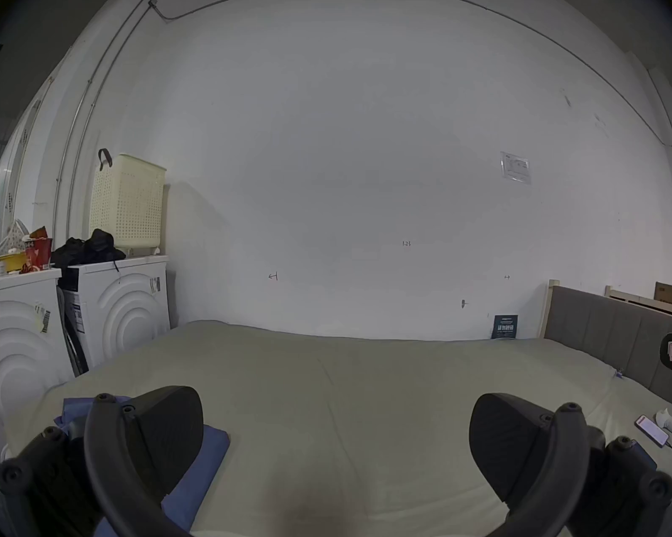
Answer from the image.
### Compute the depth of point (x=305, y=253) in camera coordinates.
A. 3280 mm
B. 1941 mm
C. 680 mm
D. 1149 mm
D.

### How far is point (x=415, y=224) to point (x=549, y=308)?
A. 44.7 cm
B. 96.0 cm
B.

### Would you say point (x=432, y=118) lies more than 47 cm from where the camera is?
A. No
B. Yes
B.

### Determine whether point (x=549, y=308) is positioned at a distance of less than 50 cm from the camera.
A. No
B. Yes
A.

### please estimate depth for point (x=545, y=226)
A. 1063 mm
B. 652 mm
A.

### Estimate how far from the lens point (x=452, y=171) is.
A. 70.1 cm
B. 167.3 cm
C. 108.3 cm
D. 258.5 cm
C.

